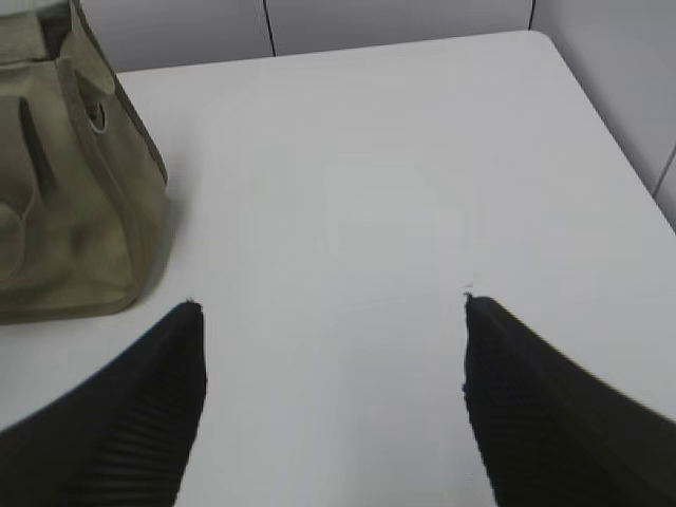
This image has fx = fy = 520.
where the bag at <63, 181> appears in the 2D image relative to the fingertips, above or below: Above.
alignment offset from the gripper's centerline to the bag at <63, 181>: Left: 18 cm, down: 4 cm.
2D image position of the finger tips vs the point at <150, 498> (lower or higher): Higher.
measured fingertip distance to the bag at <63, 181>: 31 cm.
